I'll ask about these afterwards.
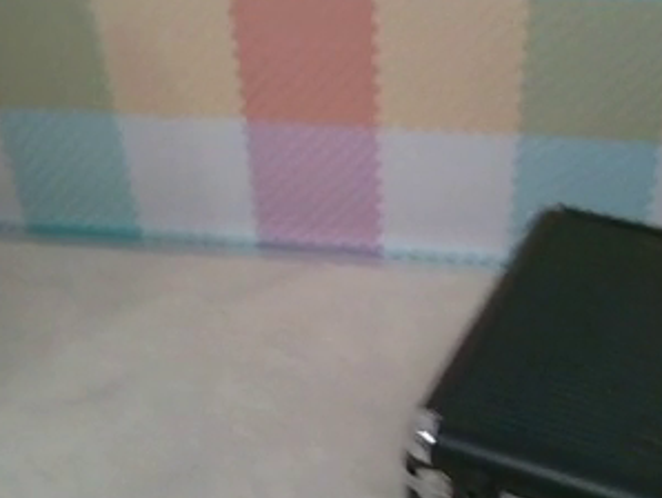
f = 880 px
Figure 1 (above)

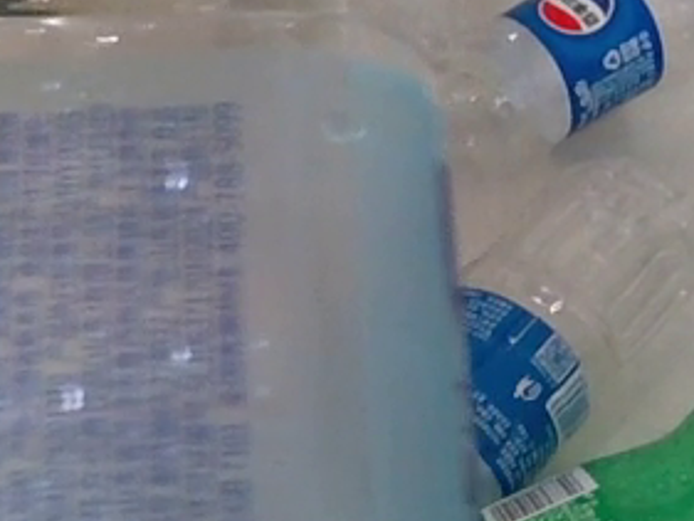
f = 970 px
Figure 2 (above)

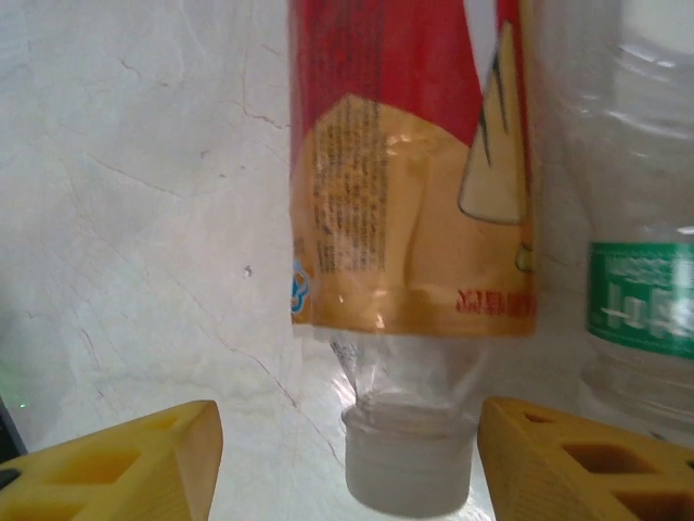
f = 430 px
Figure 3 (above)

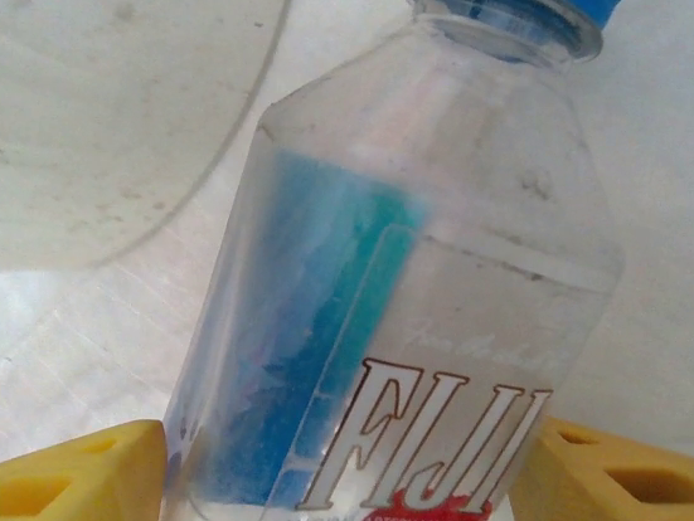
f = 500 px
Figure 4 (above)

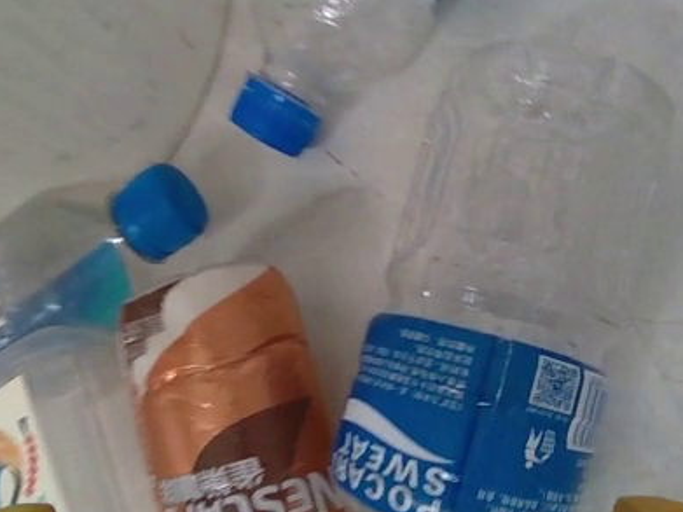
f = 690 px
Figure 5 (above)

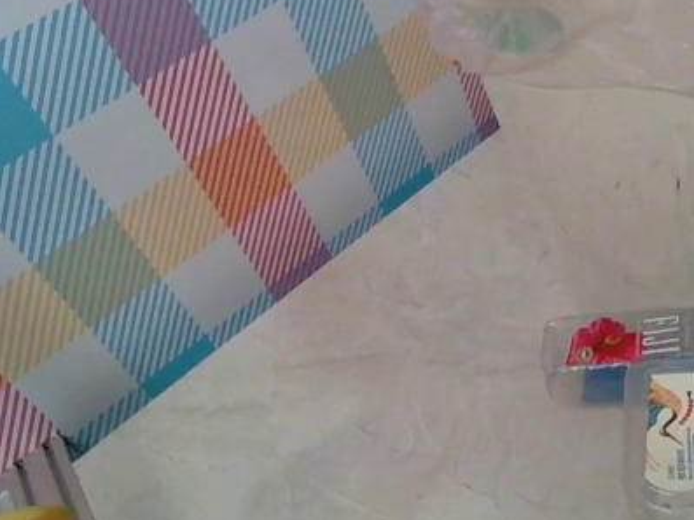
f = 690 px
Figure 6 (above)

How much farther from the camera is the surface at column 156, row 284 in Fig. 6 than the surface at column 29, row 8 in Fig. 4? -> 66.1cm
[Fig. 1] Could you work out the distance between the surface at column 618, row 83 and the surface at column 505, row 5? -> 8.1cm
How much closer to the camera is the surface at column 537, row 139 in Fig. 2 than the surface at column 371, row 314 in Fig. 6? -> 24.9cm
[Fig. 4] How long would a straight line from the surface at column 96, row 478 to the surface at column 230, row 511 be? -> 1.9cm
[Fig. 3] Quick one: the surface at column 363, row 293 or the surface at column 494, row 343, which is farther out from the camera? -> The surface at column 494, row 343
